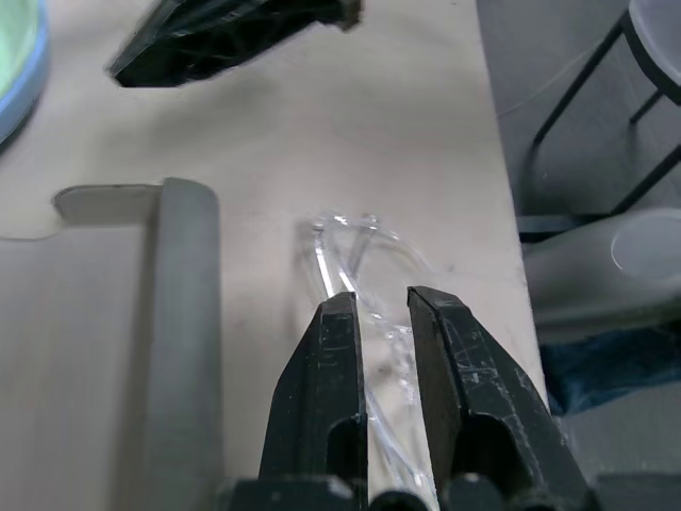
- range to point (504, 306): 16.6 centimeters
- point (154, 397) z-depth: 11.8 centimeters
- point (78, 490) z-depth: 12.9 centimeters
- point-to-point distance point (172, 406)–point (324, 343): 6.7 centimeters
- farthest of point (172, 406) and point (322, 333): point (172, 406)
- 3D distance between point (322, 333) and point (154, 397): 6.8 centimeters
- shallower of point (443, 27) and point (324, 343): point (324, 343)
